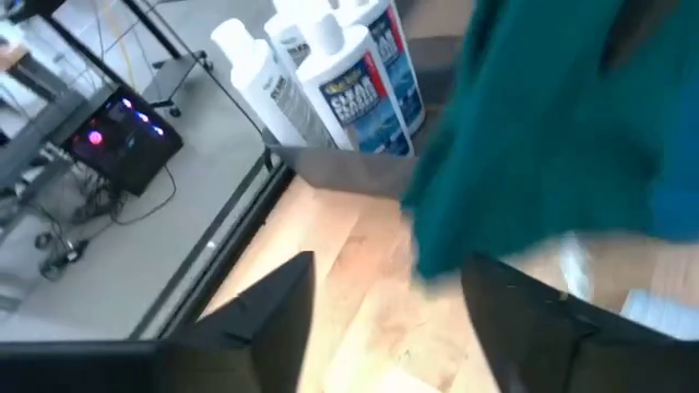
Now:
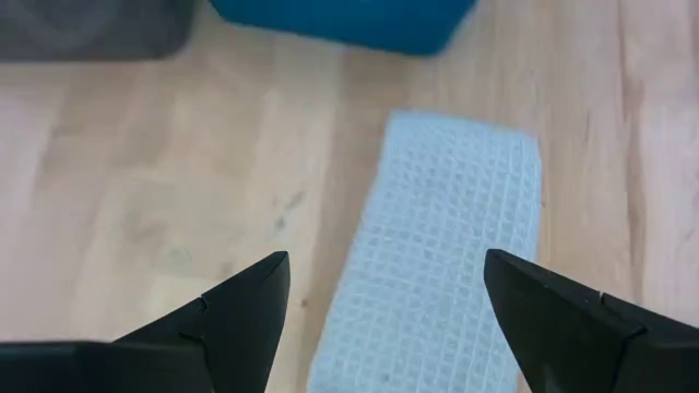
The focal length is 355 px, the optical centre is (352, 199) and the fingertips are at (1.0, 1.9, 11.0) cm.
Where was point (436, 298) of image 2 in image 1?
out of view
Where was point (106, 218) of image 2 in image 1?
[366, 310]
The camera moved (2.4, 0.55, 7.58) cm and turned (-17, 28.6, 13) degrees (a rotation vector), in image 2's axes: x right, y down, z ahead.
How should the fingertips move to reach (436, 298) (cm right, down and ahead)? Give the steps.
In image 1: out of view, so can't triangulate
Depth by eye ≈ 19.2 cm
Right of the camera = (x − centre x) × depth ÷ focal length = (436 − 352) × 19.2 ÷ 355 = 4.5 cm
Down from the camera = (y − centre y) × depth ÷ focal length = (298 − 199) × 19.2 ÷ 355 = 5.4 cm
From the fingertips = (right, down, depth) − fingertips = (4.5, 5.4, 19.2) − (1.0, 1.9, 11.0) = (3.5, 3.5, 8.2) cm
If I closed now, would that point be between the fingertips? no
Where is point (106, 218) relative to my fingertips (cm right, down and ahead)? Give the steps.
In image 1: (366, 310)
Lens distortion: small
Without the rotation = (366, 310) rotated by (17, -28.6, -13) degrees = (195, 220)
Shift in x = 195 − 106 = 89 px
Pixels from centre = 195 − 352 = -157 px
Depth = (focal length × move right − pixels from centre × move ahead) ÷ shift = (355 × 2.4 − (-157) × 7.58) ÷ 89 = (852 − (-1190.06)) ÷ 89 = 2042.06 ÷ 89 = 22.9 cm
Right of the camera ≈ -16.1 cm
Down from the camera ≈ 1.2 cm
From the fingertips = (right, down, depth) − fingertips = (-16.1, 1.2, 22.9) − (1.0, 1.9, 11.0) = (-17.1, -0.7, 11.9) cm
If I closed now, would that point be between the fingertips? no
